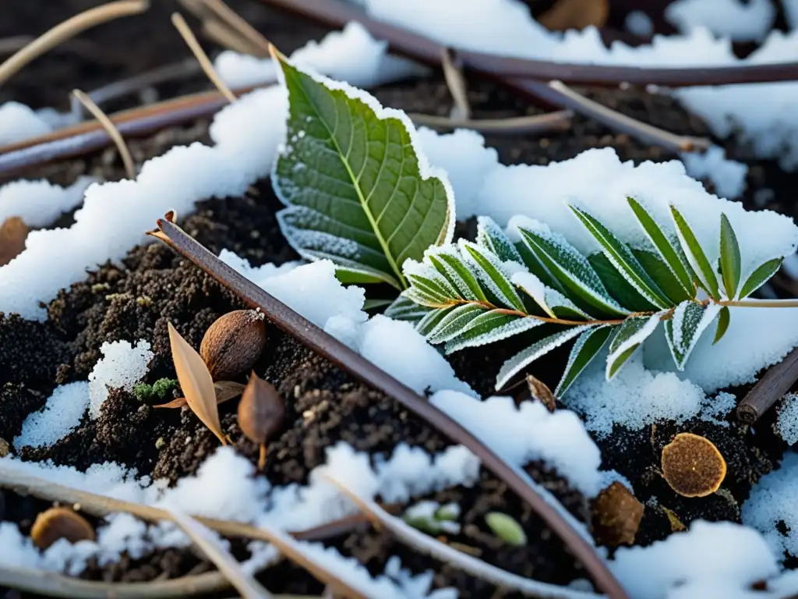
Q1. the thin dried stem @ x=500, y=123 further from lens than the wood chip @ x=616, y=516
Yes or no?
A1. Yes

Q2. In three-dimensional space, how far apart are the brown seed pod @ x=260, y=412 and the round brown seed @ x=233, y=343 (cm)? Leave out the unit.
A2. 2.7

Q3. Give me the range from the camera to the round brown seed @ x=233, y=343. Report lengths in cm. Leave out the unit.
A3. 30.9

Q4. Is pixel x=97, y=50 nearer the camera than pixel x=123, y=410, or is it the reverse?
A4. pixel x=123, y=410

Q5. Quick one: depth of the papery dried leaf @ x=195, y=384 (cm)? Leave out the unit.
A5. 29.5

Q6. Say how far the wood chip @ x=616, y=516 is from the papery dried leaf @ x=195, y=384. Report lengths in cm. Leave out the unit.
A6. 10.2

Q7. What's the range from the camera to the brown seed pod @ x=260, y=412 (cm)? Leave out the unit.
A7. 28.8

